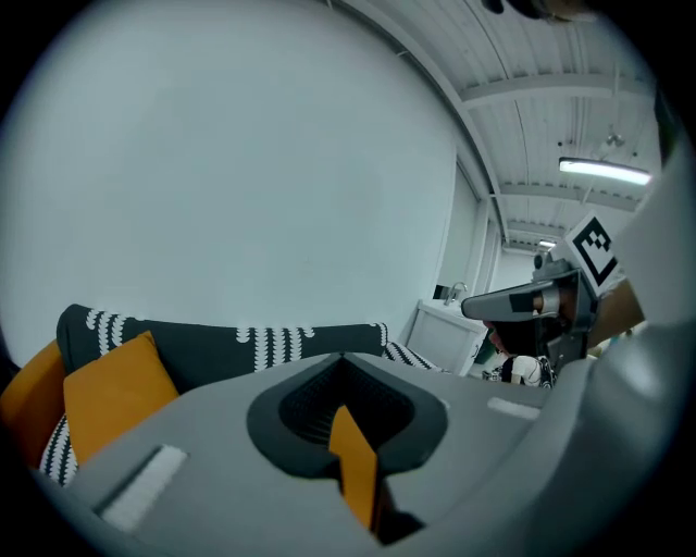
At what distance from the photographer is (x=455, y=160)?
1.285 meters

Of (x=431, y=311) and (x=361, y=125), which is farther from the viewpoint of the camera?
(x=431, y=311)

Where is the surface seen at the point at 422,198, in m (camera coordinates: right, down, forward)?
(0.534, -0.568, 1.039)

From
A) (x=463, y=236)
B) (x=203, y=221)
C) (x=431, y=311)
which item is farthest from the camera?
(x=463, y=236)

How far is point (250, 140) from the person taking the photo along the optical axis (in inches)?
17.05

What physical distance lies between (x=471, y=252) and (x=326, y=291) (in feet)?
9.694

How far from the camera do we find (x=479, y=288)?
10.131 feet

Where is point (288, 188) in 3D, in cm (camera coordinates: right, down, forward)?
(-22.3, -34.0, 55.7)

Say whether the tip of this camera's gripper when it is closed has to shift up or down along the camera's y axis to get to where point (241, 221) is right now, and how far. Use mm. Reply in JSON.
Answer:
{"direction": "up", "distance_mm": 251}

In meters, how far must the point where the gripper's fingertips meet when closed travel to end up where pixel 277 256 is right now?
0.569

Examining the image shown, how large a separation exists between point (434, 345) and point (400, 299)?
48.6 centimetres

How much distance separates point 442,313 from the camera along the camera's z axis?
1.123m

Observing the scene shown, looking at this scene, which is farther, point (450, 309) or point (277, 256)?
point (450, 309)

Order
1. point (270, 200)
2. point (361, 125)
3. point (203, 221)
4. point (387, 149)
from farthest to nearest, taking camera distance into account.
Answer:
point (387, 149)
point (361, 125)
point (270, 200)
point (203, 221)

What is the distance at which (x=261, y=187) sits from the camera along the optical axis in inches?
19.78

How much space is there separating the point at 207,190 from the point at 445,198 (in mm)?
1641

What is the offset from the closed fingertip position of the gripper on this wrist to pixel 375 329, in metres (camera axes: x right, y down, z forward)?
(0.157, 0.244, 0.812)

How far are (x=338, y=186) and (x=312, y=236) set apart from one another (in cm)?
25.8

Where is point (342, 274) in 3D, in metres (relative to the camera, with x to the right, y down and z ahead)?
(-0.026, -0.017, 0.778)

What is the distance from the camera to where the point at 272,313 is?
61.8 centimetres

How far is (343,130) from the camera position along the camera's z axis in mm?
610

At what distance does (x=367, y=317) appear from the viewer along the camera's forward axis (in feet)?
3.092

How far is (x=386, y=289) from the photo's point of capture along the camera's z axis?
0.997 metres

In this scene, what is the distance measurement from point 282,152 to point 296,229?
0.305 metres

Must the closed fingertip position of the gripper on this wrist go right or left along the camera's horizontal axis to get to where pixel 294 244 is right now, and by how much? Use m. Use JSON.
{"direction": "left", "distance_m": 0.217}

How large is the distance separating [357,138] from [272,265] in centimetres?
72.5
